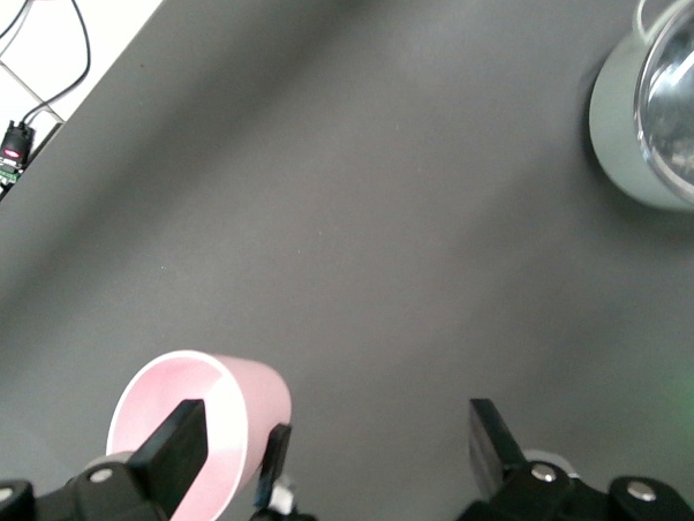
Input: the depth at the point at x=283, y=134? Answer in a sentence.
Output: The camera is 62.1 centimetres from the point at x=283, y=134.
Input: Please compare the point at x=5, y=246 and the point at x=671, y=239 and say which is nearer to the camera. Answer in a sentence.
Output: The point at x=671, y=239 is in front.
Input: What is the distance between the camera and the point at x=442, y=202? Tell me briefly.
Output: Estimated at 61.4 centimetres.
